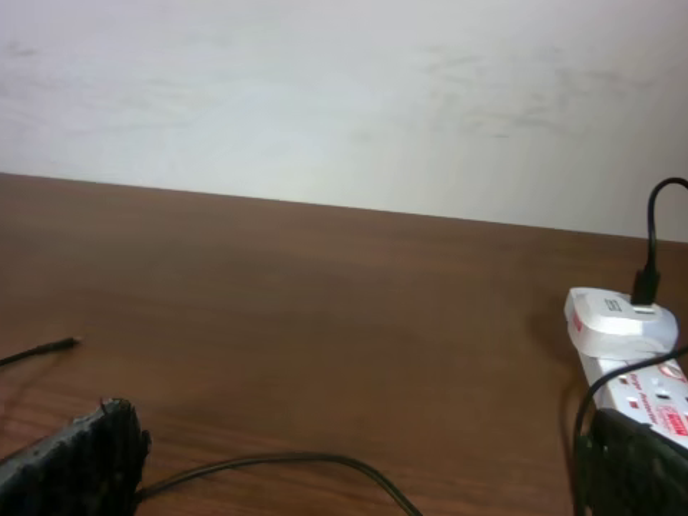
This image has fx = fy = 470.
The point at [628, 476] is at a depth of 77 millimeters.
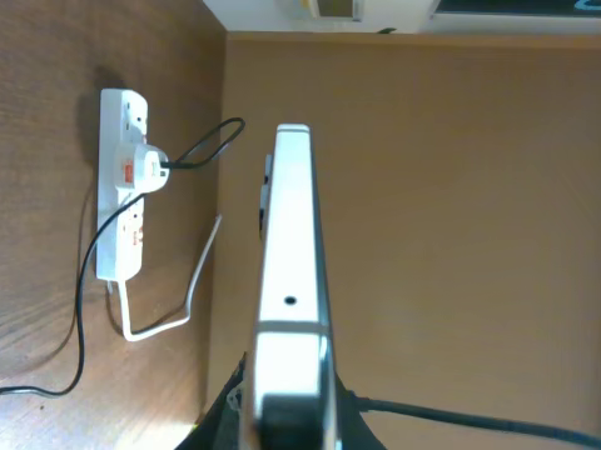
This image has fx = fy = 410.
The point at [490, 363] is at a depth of 767 millimeters.
